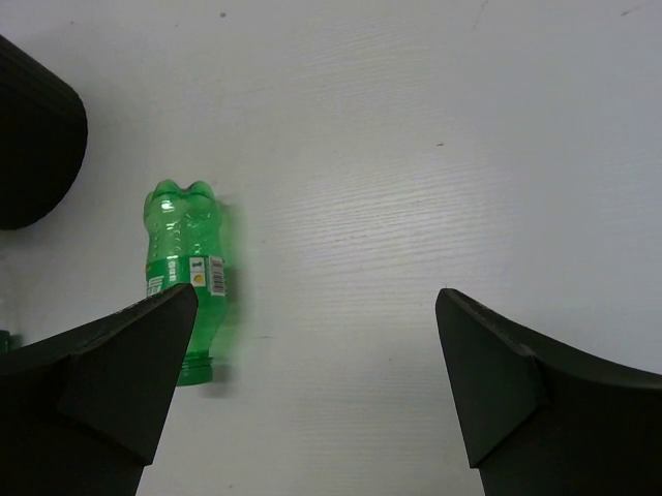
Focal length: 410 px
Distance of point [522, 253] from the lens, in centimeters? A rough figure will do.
28
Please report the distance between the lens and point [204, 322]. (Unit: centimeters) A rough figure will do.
31
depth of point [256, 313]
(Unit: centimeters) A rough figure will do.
34
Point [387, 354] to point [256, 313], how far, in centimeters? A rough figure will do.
11
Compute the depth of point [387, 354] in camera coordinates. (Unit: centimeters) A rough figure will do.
30
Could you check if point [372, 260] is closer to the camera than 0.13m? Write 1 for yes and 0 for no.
0
